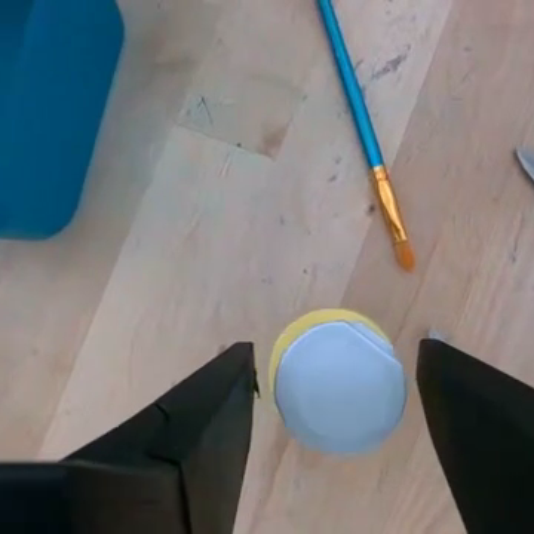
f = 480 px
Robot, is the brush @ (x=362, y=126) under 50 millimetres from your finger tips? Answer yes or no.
no
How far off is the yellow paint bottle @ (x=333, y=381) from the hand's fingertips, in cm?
1.5 centimetres
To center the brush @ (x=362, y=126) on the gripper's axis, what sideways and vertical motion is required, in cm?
right: 2.0 centimetres, up: 4.4 centimetres
